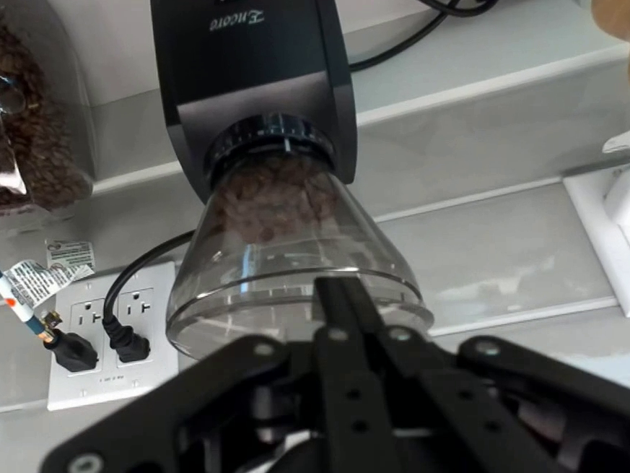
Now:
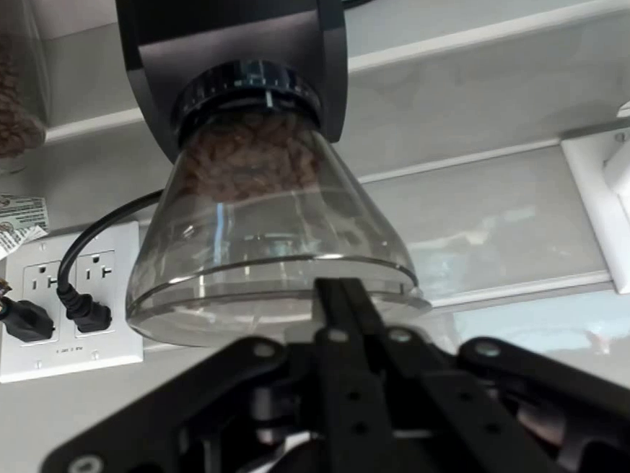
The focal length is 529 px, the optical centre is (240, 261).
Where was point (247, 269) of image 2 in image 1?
[269, 283]
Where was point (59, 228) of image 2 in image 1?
[103, 269]
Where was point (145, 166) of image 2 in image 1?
[177, 211]
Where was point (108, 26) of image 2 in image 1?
[148, 93]
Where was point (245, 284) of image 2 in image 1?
[268, 296]
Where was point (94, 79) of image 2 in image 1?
[135, 138]
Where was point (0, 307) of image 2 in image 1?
[52, 337]
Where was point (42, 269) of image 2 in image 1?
[87, 306]
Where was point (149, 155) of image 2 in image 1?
[181, 202]
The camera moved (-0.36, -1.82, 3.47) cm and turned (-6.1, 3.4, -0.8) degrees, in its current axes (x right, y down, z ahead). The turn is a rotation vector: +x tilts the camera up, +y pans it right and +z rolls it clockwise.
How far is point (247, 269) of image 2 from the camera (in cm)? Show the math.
Match in image 1: (269, 283)
Lens distortion: small
Corrected for the turn = (269, 283) rotated by (6.1, -3.4, 0.8) degrees = (238, 227)
Shift in y = 227 − 269 = -42 px
Pixels from centre = 227 − 261 = -34 px
Depth = (focal length × move down − pixels from centre × move ahead) / shift = (529 × (-1.82) − (-34) × 3.47) / (-42) = (-962.78 − (-117.98)) / (-42) = -844.8 / (-42) = 20.1 cm
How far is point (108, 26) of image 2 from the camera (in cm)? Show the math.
Match in image 1: (148, 93)
Lens distortion: small
Corrected for the turn = (148, 93) rotated by (6.1, -3.4, 0.8) degrees = (114, 24)
Shift in x = 114 − 108 = 6 px, too small to triangulate
Estimated depth ≈ 49.7 cm
